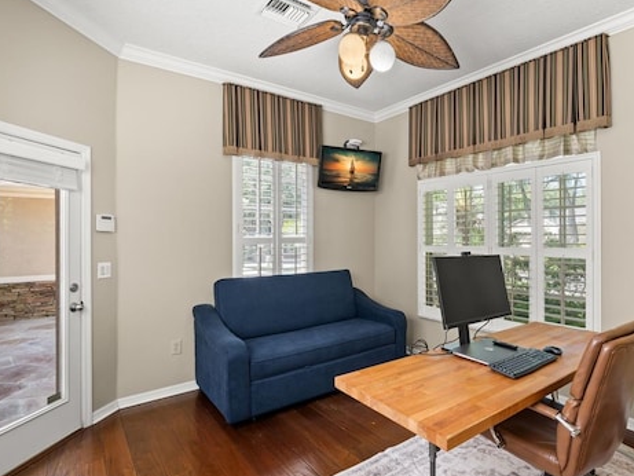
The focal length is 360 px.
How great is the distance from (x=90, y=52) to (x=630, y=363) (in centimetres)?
366

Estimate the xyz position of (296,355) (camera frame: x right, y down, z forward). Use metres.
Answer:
(-0.14, 0.92, 2.84)

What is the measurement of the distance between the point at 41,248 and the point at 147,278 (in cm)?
80

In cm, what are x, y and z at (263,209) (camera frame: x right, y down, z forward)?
(-51, -28, 369)

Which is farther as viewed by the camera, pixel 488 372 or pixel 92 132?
pixel 92 132

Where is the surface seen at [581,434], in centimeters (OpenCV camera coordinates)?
(97, 72, 120)

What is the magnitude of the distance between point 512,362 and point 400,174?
2.85 metres

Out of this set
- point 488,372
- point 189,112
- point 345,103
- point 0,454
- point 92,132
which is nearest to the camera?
point 488,372

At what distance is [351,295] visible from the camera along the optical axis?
3834 millimetres

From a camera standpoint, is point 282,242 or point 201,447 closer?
point 201,447

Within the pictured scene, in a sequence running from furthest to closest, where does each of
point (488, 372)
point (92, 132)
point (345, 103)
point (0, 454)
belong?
point (345, 103) > point (92, 132) > point (0, 454) > point (488, 372)

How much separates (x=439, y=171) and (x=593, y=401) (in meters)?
2.74

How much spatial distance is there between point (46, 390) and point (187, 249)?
1.33m

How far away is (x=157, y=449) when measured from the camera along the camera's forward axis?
2.44 metres

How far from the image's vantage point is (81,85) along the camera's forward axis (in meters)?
2.74

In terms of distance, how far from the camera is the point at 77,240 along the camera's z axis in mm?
2717

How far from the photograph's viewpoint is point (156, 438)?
2580 mm

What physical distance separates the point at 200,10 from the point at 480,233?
2.84 meters

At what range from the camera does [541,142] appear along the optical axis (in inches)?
106

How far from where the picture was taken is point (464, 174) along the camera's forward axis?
3357 millimetres

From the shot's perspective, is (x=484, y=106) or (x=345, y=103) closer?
(x=484, y=106)

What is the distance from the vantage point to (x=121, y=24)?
273 cm

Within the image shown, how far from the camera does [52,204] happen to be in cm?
256
